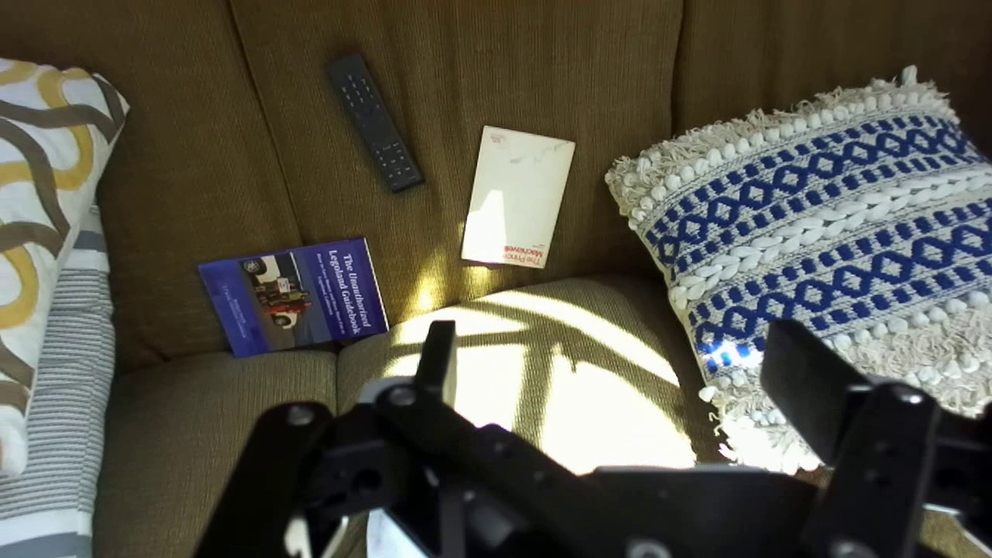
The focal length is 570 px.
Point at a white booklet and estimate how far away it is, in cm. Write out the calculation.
Pixel: (525, 160)
Edge pixels: (505, 262), (529, 134)
Size in the image = sqrt((529 - 505)^2 + (262 - 134)^2) = 130 px
True size: about 18.6 cm
Distance = focal length * true size / size in the image = 570 * 18.6 / 130 = 81.6 cm
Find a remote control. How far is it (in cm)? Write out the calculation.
Pixel: (349, 76)
Edge pixels: (340, 59), (406, 187)
Size in the image = sqrt((406 - 340)^2 + (187 - 59)^2) = 144 px
True size: about 17.3 cm
Distance = focal length * true size / size in the image = 570 * 17.3 / 144 = 68.5 cm
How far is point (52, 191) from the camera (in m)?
0.583
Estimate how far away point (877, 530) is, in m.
0.072
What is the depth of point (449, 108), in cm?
71.9
